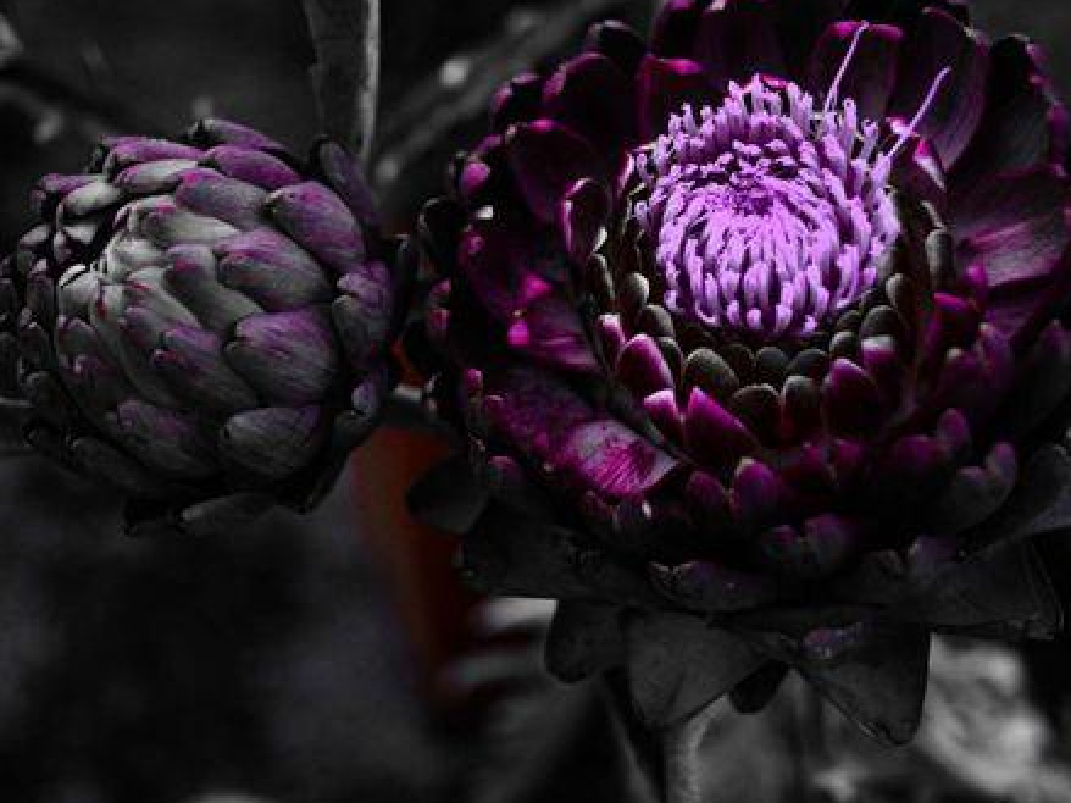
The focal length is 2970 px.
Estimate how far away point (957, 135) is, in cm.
55.8
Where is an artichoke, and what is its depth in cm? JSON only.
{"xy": [781, 342], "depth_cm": 55.3}
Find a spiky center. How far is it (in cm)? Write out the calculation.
Location: (767, 211)
Endpoints: (657, 279), (879, 133)
Apparent size = √((879 − 657)² + (279 − 133)²) = 266 px
Actual size ≈ 5.0 cm
Distance from the camera = focal length × actual size / apparent size = 2970 × 5.0 / 266 = 55.8 cm
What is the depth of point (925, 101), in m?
0.556
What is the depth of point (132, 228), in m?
0.557
